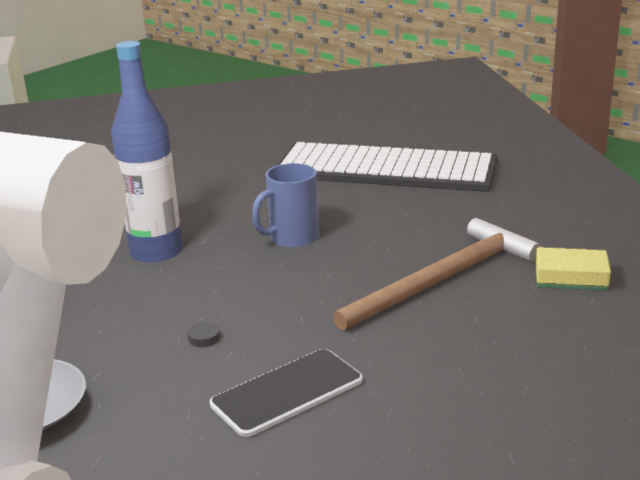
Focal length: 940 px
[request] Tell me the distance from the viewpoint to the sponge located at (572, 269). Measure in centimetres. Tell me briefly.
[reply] Maybe 120 centimetres.
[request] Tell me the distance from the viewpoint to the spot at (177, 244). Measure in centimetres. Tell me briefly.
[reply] Maybe 133 centimetres.
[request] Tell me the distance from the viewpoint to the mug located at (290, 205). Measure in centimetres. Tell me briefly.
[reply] Maybe 131 centimetres.
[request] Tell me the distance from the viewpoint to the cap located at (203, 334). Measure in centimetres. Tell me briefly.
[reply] Maybe 113 centimetres.
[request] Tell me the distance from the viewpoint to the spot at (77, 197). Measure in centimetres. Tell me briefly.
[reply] Maybe 66 centimetres.
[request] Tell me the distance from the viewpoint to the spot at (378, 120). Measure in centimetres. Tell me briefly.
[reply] Maybe 179 centimetres.
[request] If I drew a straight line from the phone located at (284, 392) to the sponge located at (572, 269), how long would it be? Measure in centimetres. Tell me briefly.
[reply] Best guess: 42 centimetres.
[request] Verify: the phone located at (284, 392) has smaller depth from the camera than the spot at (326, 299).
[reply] yes
